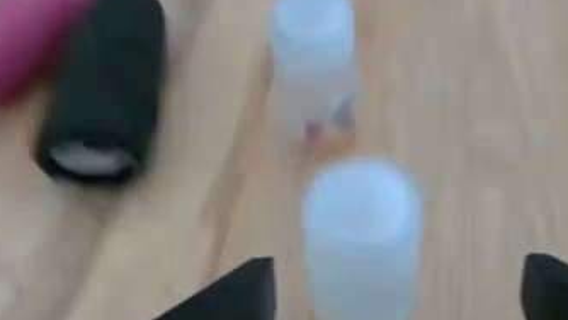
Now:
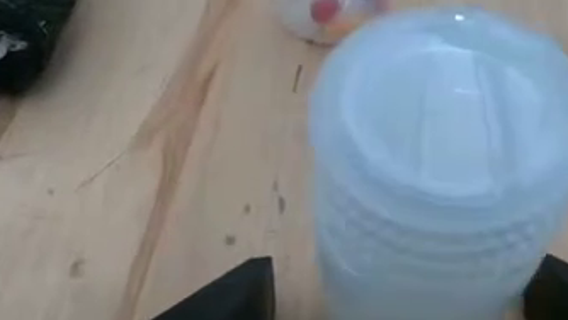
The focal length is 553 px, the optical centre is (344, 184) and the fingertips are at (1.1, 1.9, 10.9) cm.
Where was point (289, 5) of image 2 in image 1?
[292, 128]
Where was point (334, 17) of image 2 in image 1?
[319, 136]
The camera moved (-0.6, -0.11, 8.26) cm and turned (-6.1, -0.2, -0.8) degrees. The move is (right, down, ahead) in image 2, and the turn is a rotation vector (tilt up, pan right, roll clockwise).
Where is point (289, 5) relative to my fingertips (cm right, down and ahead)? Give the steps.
In image 1: (292, 128)
Lens distortion: small
Without the rotation = (292, 128) rotated by (6.1, 0.2, 0.8) degrees = (294, 67)
Disparity in y = 67 - 5 = 62 px
Pixels from centre = 67 - 184 = -117 px
Depth = (focal length * move down - pixels from centre * move ahead) / disparity = (553 * (-0.11) - (-117) * 8.26) / 62 = (-60.83 - (-966.42)) / 62 = 905.59 / 62 = 14.6 cm
Right of the camera = (x - centre x) * depth / focal length = (289 - 344) * 14.6 / 553 = -1.5 cm
Down from the camera = (y - centre y) * depth / focal length = (5 - 184) * 14.6 / 553 = -4.7 cm
From the fingertips = (right, down, depth) - fingertips = (-1.5, -4.7, 14.6) - (1.1, 1.9, 10.9) = (-2.6, -6.6, 3.7) cm
Between the fingers? no
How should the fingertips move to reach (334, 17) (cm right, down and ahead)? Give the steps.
In image 1: (319, 136)
Lens distortion: small
Without the rotation = (319, 136) rotated by (6.1, 0.2, 0.8) degrees = (322, 76)
Disparity in y = 76 - 17 = 59 px
Pixels from centre = 76 - 184 = -108 px
Depth = (focal length * move down - pixels from centre * move ahead) / disparity = (553 * (-0.11) - (-108) * 8.26) / 59 = (-60.83 - (-892.08)) / 59 = 831.25 / 59 = 14.1 cm
Right of the camera = (x - centre x) * depth / focal length = (334 - 344) * 14.1 / 553 = -0.3 cm
Down from the camera = (y - centre y) * depth / focal length = (17 - 184) * 14.1 / 553 = -4.3 cm
From the fingertips = (right, down, depth) - fingertips = (-0.3, -4.3, 14.1) - (1.1, 1.9, 10.9) = (-1.4, -6.2, 3.2) cm
Between the fingers? no
